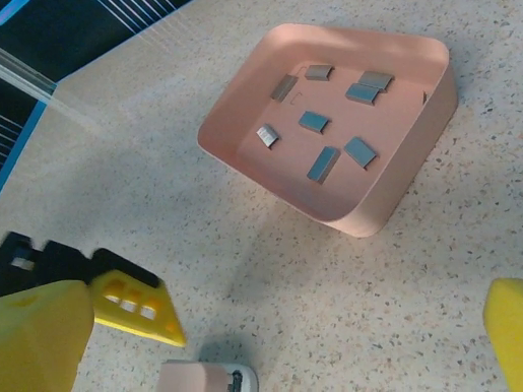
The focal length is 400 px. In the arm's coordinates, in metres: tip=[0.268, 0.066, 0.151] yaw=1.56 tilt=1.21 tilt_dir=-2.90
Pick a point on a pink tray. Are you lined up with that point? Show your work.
Pink tray: at (229, 132)
Where the gripper would land if lowered vertically: (455, 379)
Gap right in the image ≈ -0.136 m
Gap up in the image ≈ 0.204 m
Image right, in the arm's axes = (cos(yaw), sin(yaw)) = (cos(1.56), sin(1.56)) = (0.011, 1.000)
Image up, in the arm's axes = (-sin(yaw), cos(yaw)) = (-1.000, 0.011)
Move = gap right · image right + gap up · image up = -0.136 · (0.011, 1.000) + 0.204 · (-1.000, 0.011) = (-0.205, -0.134) m
Goal = tip + move = (0.268, 0.066) + (-0.205, -0.134) = (0.063, -0.068) m
Length of the move = √((-0.205)² + (-0.134)²) = 0.245 m
Lined up (within 0.02 m)? 0.245 ≥ 0.02, so no
